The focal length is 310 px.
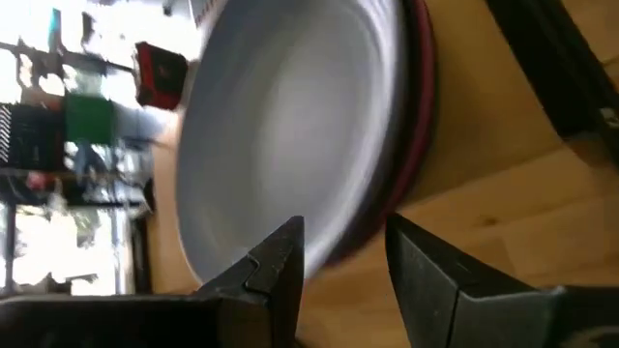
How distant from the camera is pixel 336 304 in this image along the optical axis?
38.1 centimetres

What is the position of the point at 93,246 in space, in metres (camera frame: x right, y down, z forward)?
(-2.199, 0.715, 3.067)

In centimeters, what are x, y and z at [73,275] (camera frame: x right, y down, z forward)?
(-228.2, 94.8, 292.6)

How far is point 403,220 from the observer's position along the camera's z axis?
9.7cm

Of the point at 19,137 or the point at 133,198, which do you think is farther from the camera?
the point at 133,198

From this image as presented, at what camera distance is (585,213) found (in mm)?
231

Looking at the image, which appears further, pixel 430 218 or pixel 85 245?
pixel 85 245

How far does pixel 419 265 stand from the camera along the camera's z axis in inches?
2.97

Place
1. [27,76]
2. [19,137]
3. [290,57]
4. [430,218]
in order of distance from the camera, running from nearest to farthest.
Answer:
1. [290,57]
2. [430,218]
3. [19,137]
4. [27,76]

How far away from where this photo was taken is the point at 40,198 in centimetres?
220.8

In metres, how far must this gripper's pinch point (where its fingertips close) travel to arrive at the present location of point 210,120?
0.175

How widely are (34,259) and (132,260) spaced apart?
289.0cm

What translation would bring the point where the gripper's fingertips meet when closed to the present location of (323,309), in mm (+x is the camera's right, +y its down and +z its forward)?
(0, 152, 284)

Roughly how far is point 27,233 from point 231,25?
3.634m

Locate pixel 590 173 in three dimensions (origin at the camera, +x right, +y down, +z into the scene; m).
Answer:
(0.205, -0.001, 0.231)

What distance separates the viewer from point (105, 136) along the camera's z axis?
10.307 ft

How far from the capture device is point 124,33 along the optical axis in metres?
3.567

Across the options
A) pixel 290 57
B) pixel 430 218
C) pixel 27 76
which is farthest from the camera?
pixel 27 76

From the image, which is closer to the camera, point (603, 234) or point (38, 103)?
point (603, 234)

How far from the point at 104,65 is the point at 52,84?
0.935 metres

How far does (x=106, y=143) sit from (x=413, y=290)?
12.266 feet

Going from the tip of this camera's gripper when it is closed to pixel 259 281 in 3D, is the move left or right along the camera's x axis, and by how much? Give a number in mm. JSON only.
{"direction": "left", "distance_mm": 21}

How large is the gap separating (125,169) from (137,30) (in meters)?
1.527

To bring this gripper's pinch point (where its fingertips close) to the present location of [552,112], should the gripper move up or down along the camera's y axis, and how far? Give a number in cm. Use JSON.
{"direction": "up", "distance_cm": 4.0}

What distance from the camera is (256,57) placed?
0.780 feet

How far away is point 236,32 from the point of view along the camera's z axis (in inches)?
9.13

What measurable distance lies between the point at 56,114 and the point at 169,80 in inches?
29.46
